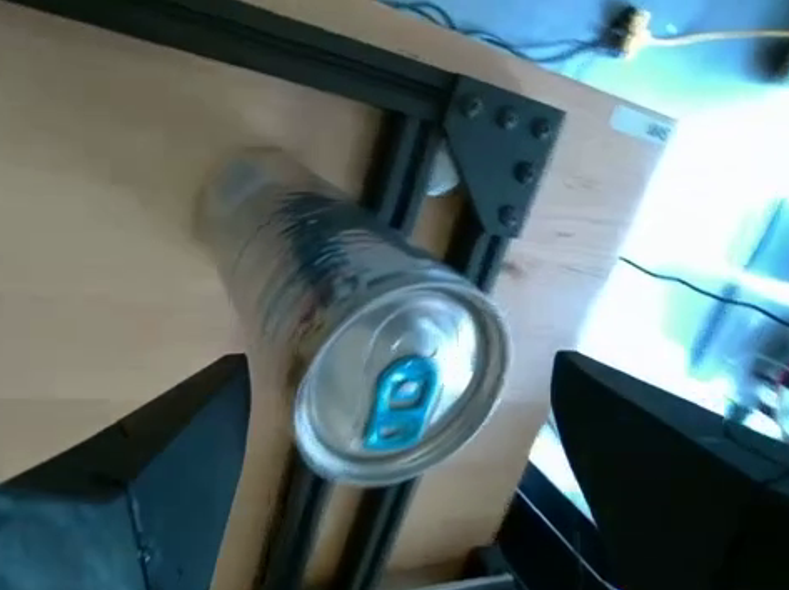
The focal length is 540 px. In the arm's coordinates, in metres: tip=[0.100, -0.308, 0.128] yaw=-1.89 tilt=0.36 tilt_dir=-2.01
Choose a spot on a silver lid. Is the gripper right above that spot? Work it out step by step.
Silver lid: at (401, 387)
Where the gripper would land: (389, 374)
Error right in the image ≈ 0.003 m
Error up in the image ≈ -0.003 m
Image right, in the arm's axes = (cos(yaw), sin(yaw)) = (cos(-1.89), sin(-1.89)) = (-0.314, -0.949)
Image up, in the arm's axes = (-sin(yaw), cos(yaw)) = (0.949, -0.314)
Move = error right · image right + error up · image up = 0.003 · (-0.314, -0.949) + (-0.003) · (0.949, -0.314) = (-0.004, -0.002) m
New position = tip + move = (0.100, -0.308) + (-0.004, -0.002) = (0.096, -0.310) m
Length of the move = √((-0.004)² + (-0.002)²) = 0.004 m
Lined up (within 0.02 m)? 0.004 < 0.02, so yes
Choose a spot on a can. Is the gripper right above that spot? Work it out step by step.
Can: at (377, 332)
Where the gripper would land: (389, 374)
Error right in the image ≈ -0.001 m
Error up in the image ≈ 0.009 m
Image right, in the arm's axes = (cos(yaw), sin(yaw)) = (cos(-1.89), sin(-1.89)) = (-0.314, -0.949)
Image up, in the arm's axes = (-sin(yaw), cos(yaw)) = (0.949, -0.314)
Move = error right · image right + error up · image up = -0.001 · (-0.314, -0.949) + 0.009 · (0.949, -0.314) = (0.009, -0.002) m
New position = tip + move = (0.100, -0.308) + (0.009, -0.002) = (0.109, -0.310) m
Length of the move = √(0.009² + (-0.002)²) = 0.009 m
Lined up (within 0.02 m)? 0.009 < 0.02, so yes
